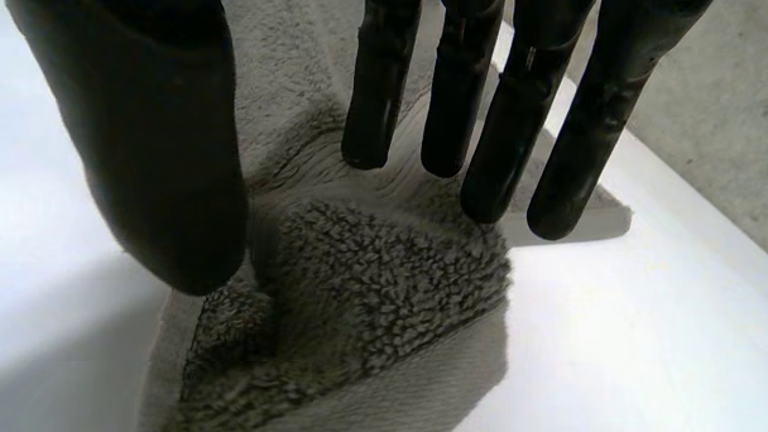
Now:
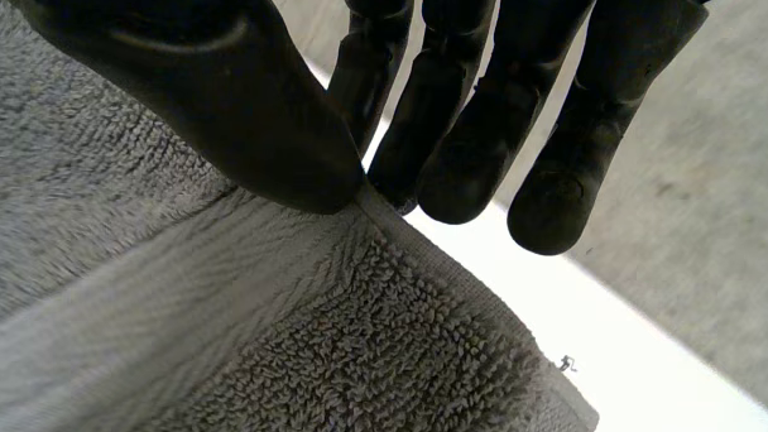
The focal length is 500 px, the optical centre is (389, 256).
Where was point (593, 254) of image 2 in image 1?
[692, 165]
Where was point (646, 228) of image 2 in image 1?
[745, 144]
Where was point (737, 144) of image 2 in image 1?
out of view
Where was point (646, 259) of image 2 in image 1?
[740, 172]
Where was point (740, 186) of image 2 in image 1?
out of view
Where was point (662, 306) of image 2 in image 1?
[747, 213]
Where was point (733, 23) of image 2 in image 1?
out of view
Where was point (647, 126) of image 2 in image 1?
[766, 52]
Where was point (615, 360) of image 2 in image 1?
[709, 249]
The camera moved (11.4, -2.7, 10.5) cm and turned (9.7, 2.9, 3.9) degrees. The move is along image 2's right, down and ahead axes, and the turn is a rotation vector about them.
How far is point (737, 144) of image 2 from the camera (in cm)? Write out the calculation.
In image 1: out of view, so can't triangulate
Depth ≈ 41.8 cm
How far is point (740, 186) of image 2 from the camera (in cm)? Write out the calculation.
In image 1: out of view, so can't triangulate
Depth ≈ 42.5 cm
